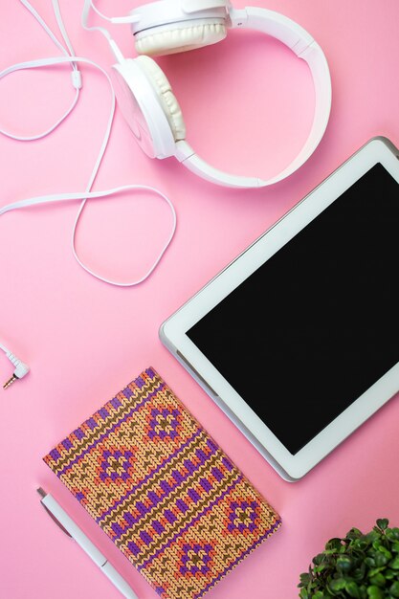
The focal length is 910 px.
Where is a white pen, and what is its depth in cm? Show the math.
Position in the image: (84, 543)
Endpoints: (37, 489), (134, 598)
Apparent span = sqrt((134 - 37)^2 + (598 - 489)^2) = 146 px
Actual span ≈ 12.4 cm
Depth = focal length * actual span / apparent span = 910 * 12.4 / 146 = 77.3 cm
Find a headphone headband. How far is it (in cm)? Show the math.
Position in the image: (321, 93)
Endpoints: (236, 187), (301, 28)
Apparent span = sqrt((301 - 236)^2 + (187 - 28)^2) = 172 px
Actual span ≈ 14.3 cm
Depth = focal length * actual span / apparent span = 910 * 14.3 / 172 = 75.7 cm
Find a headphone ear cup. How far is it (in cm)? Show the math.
Position in the image: (180, 36)
Endpoints: (135, 45), (225, 28)
Apparent span = sqrt((225 - 135)^2 + (45 - 28)^2) = 92 px
Actual span ≈ 7.2 cm
Depth = focal length * actual span / apparent span = 910 * 7.2 / 92 = 71.2 cm
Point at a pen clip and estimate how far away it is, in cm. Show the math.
Position in the image: (52, 515)
Endpoints: (37, 489), (71, 538)
Apparent span = sqrt((71 - 37)^2 + (538 - 489)^2) = 60 px
Actual span ≈ 5.1 cm
Depth = focal length * actual span / apparent span = 910 * 5.1 / 60 = 77.3 cm
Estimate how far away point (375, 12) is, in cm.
81.1
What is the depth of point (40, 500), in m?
0.79
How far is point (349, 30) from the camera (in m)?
0.81
